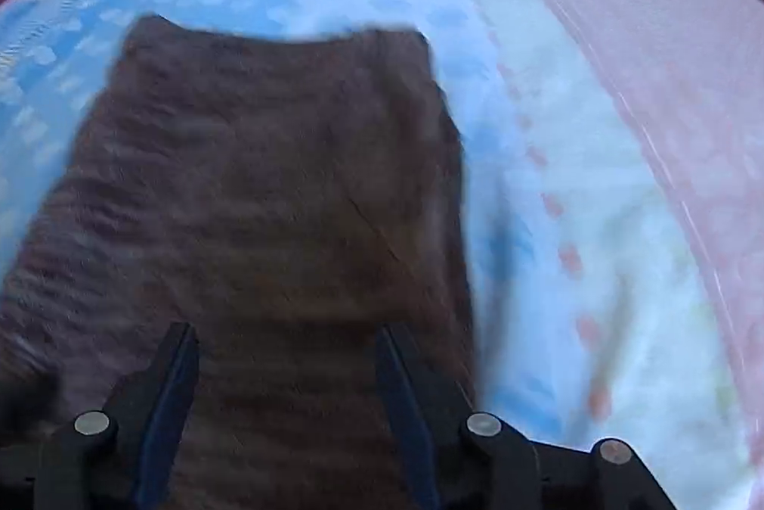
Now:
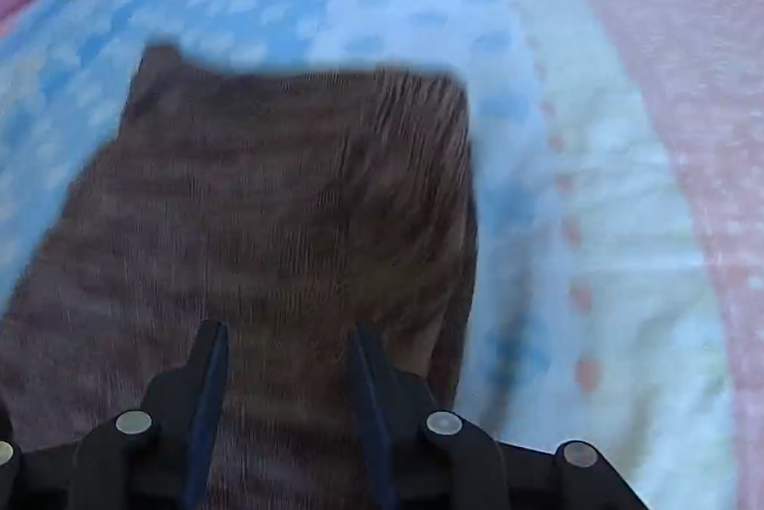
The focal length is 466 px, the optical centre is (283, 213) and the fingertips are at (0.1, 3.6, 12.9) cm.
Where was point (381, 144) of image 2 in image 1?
[363, 89]
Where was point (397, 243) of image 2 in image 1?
[394, 168]
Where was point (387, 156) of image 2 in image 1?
[370, 98]
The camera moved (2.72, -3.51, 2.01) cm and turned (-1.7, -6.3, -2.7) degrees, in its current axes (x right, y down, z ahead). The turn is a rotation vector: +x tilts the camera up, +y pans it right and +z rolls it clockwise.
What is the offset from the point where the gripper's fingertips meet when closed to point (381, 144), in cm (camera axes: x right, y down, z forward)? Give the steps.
In image 1: (363, 89)
Lens distortion: small
With the camera's turn undone = (363, 89) rotated by (1.7, 6.3, 2.7) degrees = (424, 76)
Shift in y = 76 - 144 = -68 px
Pixels from centre = 76 - 213 = -137 px
Depth = (focal length · move down - pixels from centre · move ahead) / shift = (466 · (-3.51) - (-137) · 2.01) / (-68) = (-1635.66 - (-275.37)) / (-68) = -1360.29 / (-68) = 20.0 cm
Right of the camera = (x - centre x) · depth / focal length = (381 - 283) · 20.0 / 466 = 4.2 cm
Down from the camera = (y - centre y) · depth / focal length = (144 - 213) · 20.0 / 466 = -3.0 cm
From the fingertips = (right, down, depth) - fingertips = (4.2, -3.0, 20.0) - (0.1, 3.6, 12.9) = (4.1, -6.6, 7.1) cm
Between the fingers? no
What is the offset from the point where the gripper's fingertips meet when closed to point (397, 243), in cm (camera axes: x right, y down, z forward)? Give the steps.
In image 1: (394, 168)
Lens distortion: small
With the camera's turn undone = (394, 168) rotated by (1.7, 6.3, 2.7) degrees = (453, 159)
Shift in y = 159 - 243 = -84 px
Pixels from centre = 159 - 213 = -54 px
Depth = (focal length · move down - pixels from centre · move ahead) / shift = (466 · (-3.51) - (-54) · 2.01) / (-84) = (-1635.66 - (-108.54)) / (-84) = -1527.12 / (-84) = 18.2 cm
Right of the camera ≈ 4.6 cm
Down from the camera ≈ 1.2 cm
From the fingertips = (right, down, depth) - fingertips = (4.6, 1.2, 18.2) - (0.1, 3.6, 12.9) = (4.5, -2.4, 5.3) cm
Between the fingers? no
